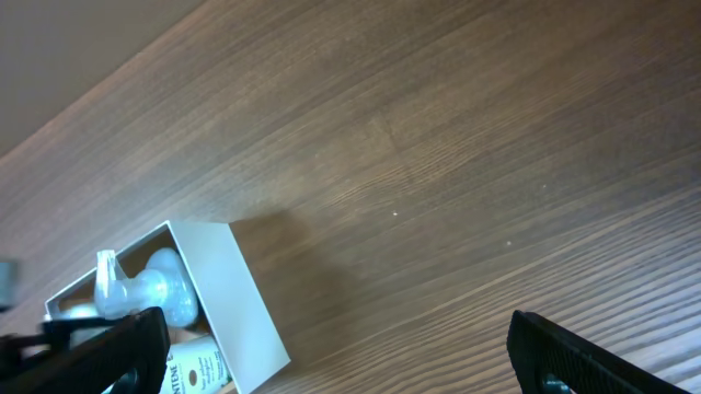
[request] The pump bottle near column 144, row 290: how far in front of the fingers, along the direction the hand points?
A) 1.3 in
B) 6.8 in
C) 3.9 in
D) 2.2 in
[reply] B)
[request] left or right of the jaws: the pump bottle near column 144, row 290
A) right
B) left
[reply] B)
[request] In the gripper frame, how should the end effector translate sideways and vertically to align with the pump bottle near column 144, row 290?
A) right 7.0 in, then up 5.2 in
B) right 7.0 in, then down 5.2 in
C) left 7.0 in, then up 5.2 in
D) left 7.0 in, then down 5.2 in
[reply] D)
